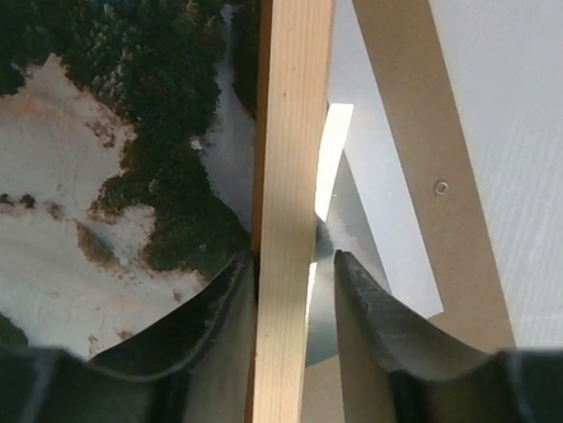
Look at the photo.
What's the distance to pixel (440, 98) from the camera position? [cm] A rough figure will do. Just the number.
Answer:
15
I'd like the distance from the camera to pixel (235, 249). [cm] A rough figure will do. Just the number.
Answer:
16
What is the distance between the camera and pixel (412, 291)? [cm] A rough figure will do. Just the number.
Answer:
17
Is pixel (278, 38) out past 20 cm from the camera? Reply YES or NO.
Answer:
NO
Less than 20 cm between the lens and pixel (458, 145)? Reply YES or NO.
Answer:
YES
